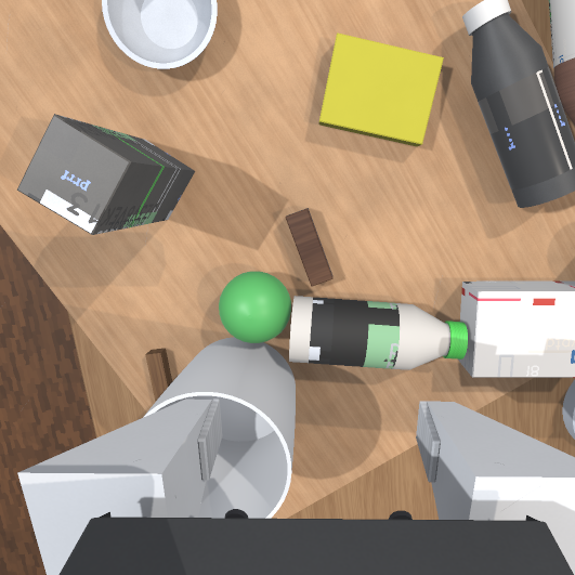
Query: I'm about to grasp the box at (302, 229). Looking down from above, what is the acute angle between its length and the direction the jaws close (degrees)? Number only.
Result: 69
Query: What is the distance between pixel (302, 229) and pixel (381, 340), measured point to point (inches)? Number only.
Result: 4.1
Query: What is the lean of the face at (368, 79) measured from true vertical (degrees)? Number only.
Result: 90
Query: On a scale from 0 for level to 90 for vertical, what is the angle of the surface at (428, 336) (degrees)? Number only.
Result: 34
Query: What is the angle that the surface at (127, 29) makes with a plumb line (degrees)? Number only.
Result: 37
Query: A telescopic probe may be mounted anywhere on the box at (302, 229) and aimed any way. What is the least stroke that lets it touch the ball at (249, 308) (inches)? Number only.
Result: 0.7
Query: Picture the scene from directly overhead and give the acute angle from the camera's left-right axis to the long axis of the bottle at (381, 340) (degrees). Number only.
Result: 3
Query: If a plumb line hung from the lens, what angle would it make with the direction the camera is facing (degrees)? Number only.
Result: 13
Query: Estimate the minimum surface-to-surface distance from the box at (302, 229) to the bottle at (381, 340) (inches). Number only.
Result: 0.3
